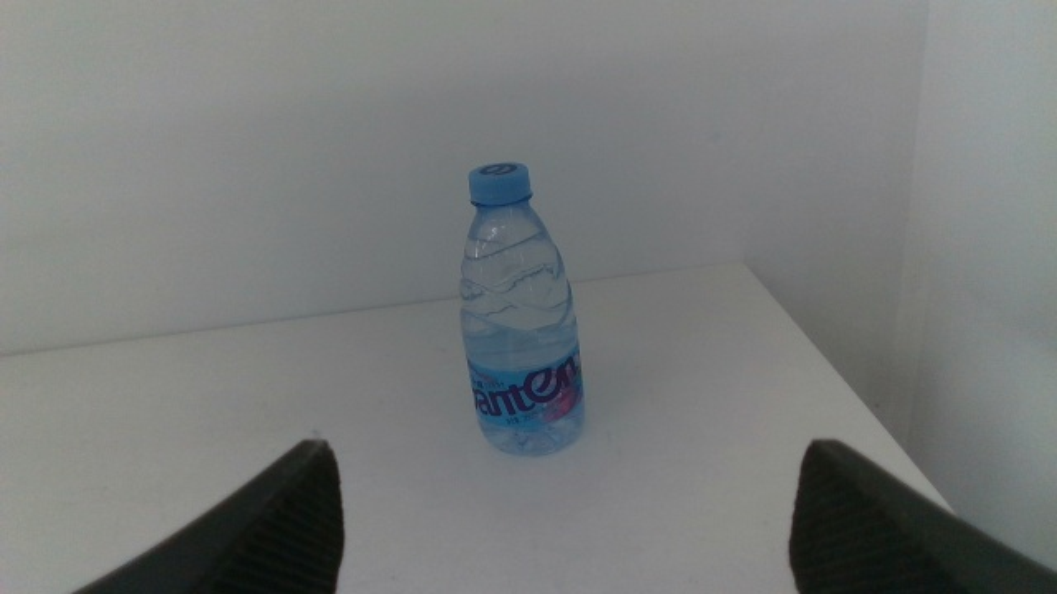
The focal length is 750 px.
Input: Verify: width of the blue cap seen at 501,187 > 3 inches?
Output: No.
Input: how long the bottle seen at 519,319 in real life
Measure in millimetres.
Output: 167
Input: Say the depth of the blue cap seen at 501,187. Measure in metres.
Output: 0.376
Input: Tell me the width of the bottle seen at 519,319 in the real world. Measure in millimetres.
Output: 62
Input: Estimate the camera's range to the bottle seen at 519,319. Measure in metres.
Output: 0.396
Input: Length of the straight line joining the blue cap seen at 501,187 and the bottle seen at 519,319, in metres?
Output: 0.071
